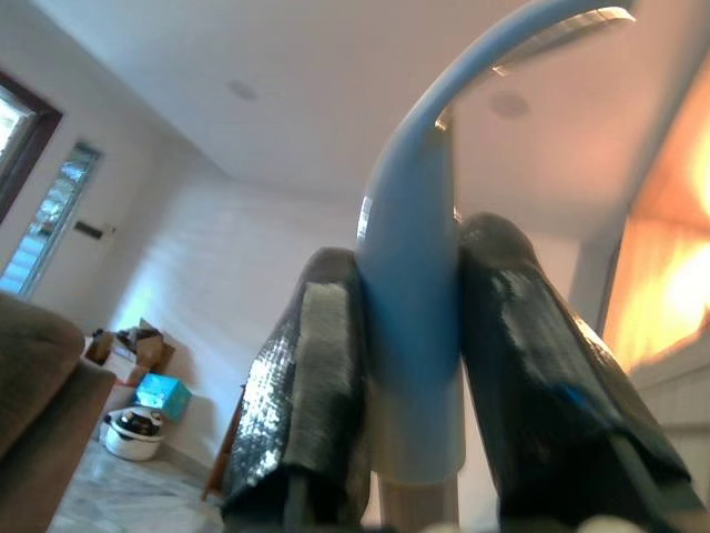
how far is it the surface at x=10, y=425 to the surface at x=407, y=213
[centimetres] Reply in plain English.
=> Looks like 102.7 cm.
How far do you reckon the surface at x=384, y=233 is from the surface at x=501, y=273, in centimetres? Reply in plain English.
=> I'd say 2.1 cm.
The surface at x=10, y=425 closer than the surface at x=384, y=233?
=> no
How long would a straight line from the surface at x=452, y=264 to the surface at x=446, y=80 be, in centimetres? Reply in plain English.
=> About 3.4 cm.
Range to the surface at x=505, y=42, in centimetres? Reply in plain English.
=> About 7.4 cm.
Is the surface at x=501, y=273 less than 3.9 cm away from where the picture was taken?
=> no
